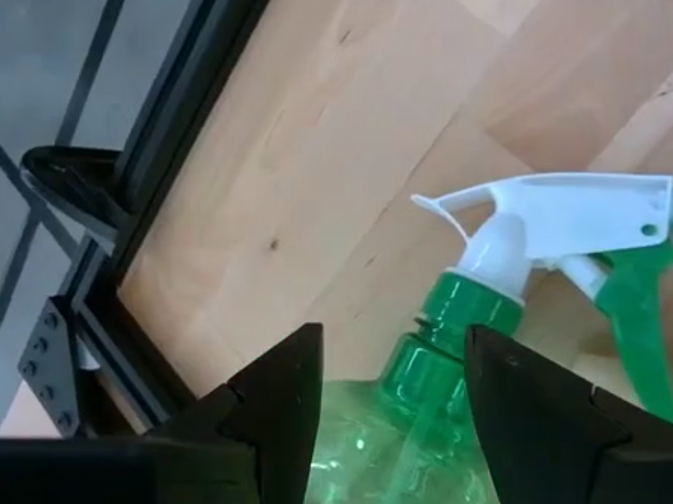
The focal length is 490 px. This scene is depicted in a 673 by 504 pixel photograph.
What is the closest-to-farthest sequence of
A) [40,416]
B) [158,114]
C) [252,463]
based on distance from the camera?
[252,463] → [158,114] → [40,416]

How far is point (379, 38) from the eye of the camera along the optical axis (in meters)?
0.190

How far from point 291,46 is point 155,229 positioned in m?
0.119

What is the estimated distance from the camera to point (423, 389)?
0.150 meters

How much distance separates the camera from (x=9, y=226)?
1851mm

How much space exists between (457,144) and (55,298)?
9.03 inches

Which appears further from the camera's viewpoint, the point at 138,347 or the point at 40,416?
the point at 40,416

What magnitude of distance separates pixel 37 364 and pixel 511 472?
28.9 centimetres

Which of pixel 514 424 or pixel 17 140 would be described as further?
pixel 17 140

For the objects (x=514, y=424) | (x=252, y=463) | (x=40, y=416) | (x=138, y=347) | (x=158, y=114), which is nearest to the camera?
(x=252, y=463)

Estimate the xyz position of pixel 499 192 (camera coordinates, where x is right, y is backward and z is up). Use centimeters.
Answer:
(5.3, -15.9, 1.9)

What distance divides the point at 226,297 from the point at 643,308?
17.4 centimetres

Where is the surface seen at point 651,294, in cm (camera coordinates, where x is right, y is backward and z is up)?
(8.8, -13.5, -1.2)

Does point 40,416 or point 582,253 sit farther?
point 40,416

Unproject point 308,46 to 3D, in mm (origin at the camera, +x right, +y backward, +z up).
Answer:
(-12, -205, 86)

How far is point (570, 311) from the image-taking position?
0.165 meters

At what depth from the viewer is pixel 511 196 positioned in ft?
0.511

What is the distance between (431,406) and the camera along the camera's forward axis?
0.489 ft

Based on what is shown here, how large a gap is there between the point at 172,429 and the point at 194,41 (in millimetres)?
200

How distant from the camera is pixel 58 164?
0.818 ft

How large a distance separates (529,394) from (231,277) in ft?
0.595

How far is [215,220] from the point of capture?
0.239 metres

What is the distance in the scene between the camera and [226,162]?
0.763ft
